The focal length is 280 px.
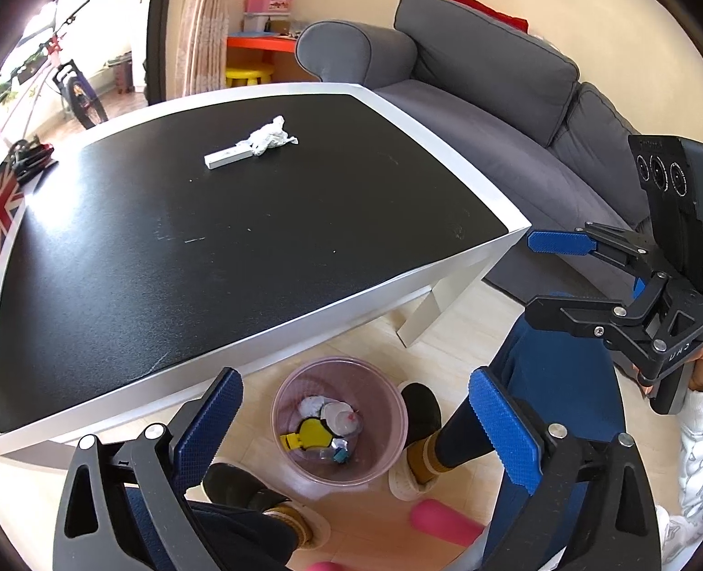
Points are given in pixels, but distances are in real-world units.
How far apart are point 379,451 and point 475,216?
1.367ft

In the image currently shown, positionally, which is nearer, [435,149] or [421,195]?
[421,195]

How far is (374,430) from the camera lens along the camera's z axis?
19.94 inches

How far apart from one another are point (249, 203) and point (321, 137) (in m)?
0.176

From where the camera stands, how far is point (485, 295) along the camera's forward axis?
88.9cm

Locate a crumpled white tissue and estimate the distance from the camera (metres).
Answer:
(272,138), 0.296 metres

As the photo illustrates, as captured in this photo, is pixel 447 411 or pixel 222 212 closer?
pixel 222 212

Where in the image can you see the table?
(467, 269)

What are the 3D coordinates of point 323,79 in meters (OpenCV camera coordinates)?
(-0.079, -0.571, 0.621)

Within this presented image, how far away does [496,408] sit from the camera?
3.28 inches

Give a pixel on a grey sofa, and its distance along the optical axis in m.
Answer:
(490, 100), 0.844 m

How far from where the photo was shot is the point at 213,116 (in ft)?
1.163

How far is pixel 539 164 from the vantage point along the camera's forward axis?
0.654 meters

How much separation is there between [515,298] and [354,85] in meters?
0.880

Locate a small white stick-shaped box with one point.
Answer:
[228,158]

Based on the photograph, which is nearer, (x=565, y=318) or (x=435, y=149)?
(x=565, y=318)

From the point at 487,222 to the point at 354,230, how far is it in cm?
19.4

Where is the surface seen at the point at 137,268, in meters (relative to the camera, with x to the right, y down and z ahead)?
(-0.181, -0.016, 0.186)

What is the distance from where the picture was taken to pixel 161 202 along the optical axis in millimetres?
231

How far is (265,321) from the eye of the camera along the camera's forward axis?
19.1 centimetres

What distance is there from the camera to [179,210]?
23.0cm

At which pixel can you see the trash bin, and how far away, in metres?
[339, 419], 0.547 metres
